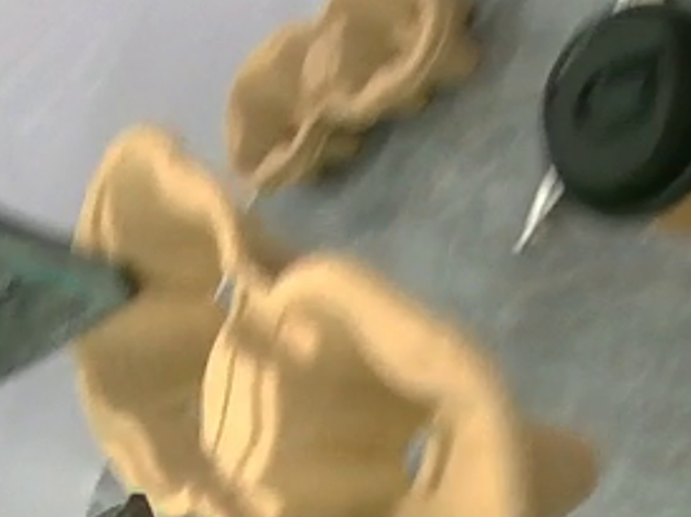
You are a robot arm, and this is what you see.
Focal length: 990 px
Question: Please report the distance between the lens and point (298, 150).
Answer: about 644 mm

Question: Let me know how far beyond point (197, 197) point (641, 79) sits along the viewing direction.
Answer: about 99 mm

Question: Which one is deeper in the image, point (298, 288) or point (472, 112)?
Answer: point (472, 112)

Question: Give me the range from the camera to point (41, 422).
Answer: about 830 mm

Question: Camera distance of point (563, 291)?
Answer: about 508 mm

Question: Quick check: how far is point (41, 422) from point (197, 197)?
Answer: about 619 mm

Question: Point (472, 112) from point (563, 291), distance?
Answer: about 144 mm

